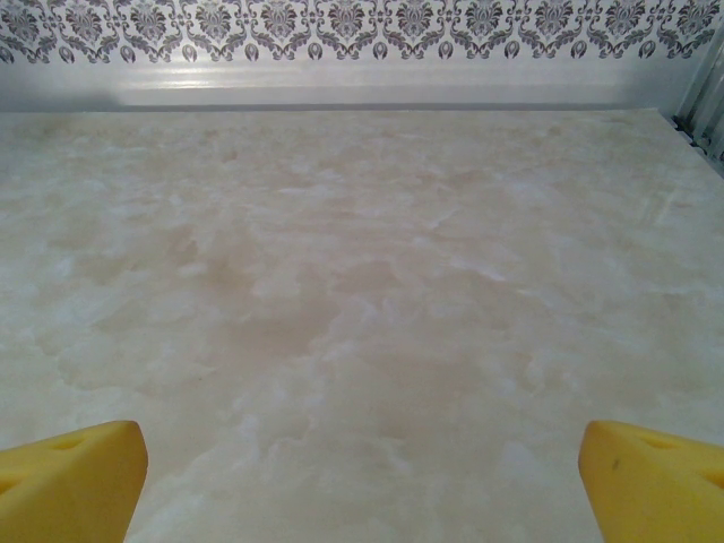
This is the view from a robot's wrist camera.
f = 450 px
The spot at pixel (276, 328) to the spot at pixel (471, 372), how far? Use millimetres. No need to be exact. 100
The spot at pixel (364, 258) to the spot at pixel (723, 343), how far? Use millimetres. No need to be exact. 189
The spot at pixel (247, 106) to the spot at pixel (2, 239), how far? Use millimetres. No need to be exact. 239
